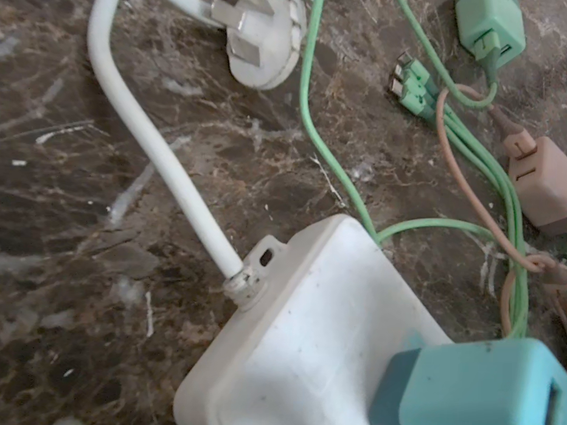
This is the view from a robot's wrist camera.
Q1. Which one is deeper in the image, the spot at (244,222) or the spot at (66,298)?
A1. the spot at (244,222)

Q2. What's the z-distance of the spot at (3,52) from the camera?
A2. 12.0 centimeters

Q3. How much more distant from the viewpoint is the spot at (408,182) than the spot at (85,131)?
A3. 8.4 centimeters

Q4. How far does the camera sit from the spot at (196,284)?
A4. 13.1 centimeters

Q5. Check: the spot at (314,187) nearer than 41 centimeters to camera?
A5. yes

